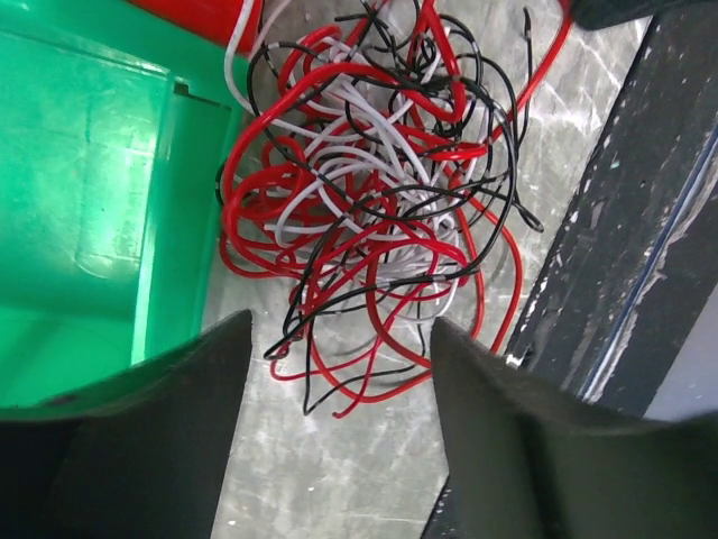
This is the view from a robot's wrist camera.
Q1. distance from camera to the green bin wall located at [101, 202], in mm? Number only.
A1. 164

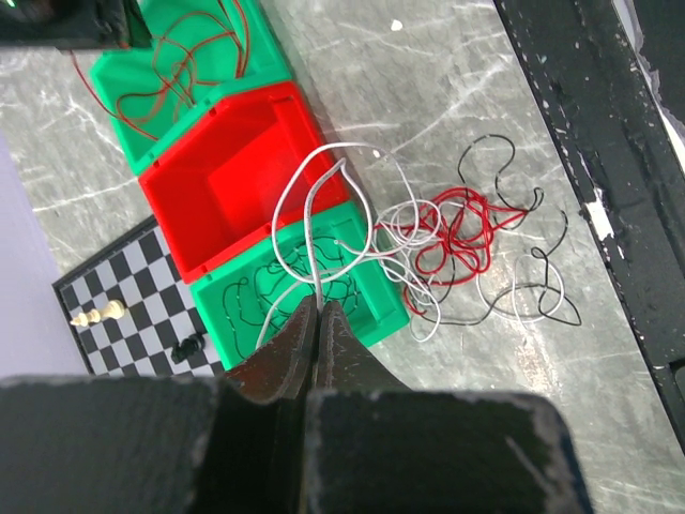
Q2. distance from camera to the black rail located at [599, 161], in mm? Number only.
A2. 303

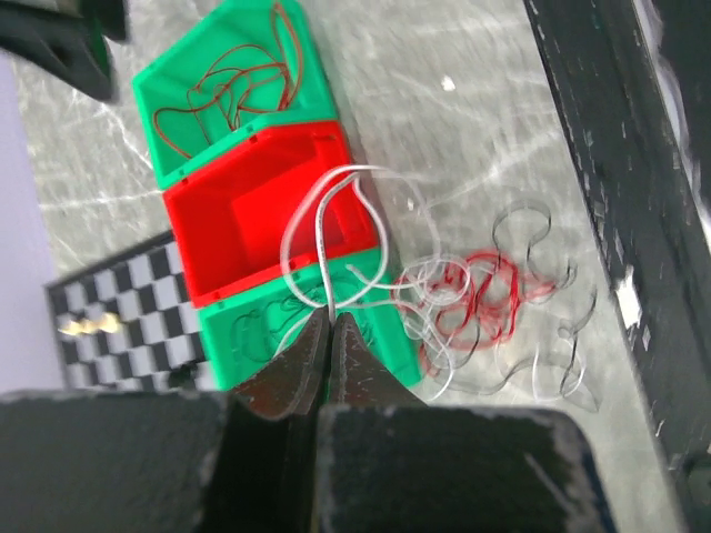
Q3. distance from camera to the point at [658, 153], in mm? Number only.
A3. 304

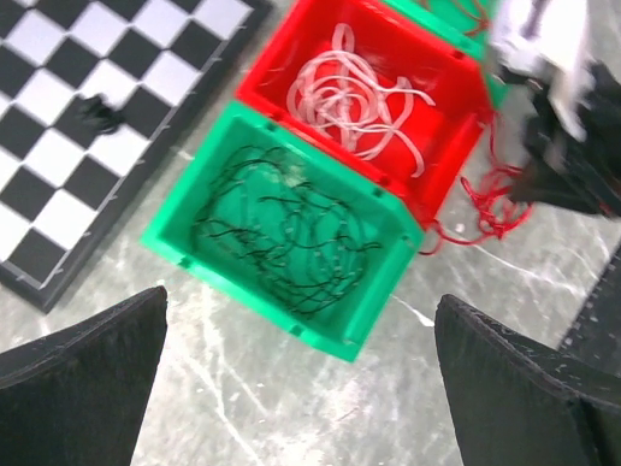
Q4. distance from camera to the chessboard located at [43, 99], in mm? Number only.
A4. 382

